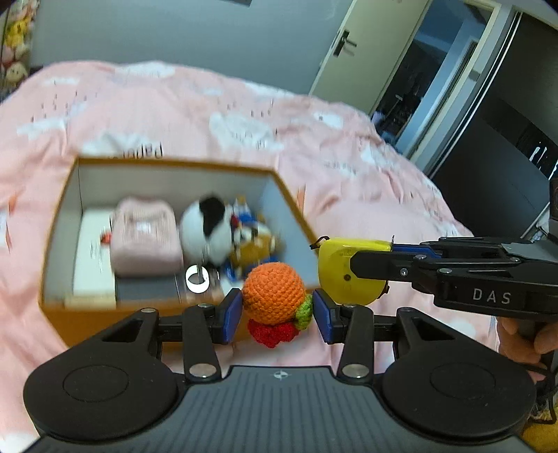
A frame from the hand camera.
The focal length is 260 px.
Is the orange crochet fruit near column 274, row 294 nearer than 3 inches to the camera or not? No
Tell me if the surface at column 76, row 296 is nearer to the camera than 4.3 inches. No
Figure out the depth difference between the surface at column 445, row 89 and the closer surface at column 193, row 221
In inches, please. 81.9 inches
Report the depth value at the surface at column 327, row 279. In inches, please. 7.6 inches
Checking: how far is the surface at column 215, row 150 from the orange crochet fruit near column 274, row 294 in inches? 15.9 inches
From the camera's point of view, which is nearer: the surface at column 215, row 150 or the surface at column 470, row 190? The surface at column 215, row 150
